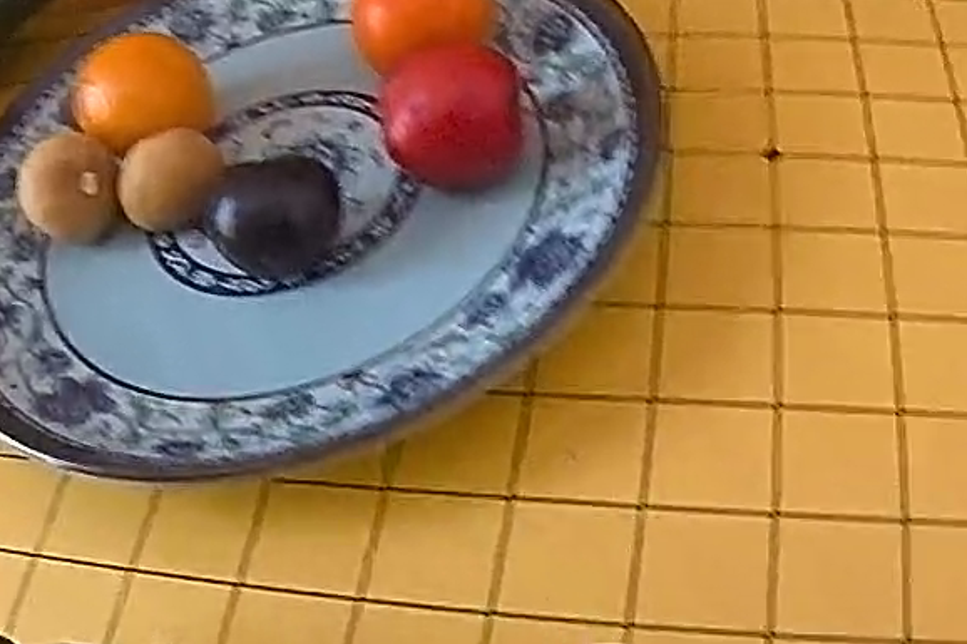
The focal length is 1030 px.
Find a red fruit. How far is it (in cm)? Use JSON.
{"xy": [452, 106], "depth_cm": 20.3}
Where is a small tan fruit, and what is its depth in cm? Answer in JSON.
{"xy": [173, 174], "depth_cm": 22.4}
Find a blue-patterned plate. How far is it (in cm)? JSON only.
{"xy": [136, 355], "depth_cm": 21.7}
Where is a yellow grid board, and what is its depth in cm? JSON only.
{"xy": [860, 454], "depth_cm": 17.2}
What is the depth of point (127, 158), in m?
0.229
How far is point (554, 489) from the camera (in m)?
0.183
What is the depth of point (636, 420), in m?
0.187
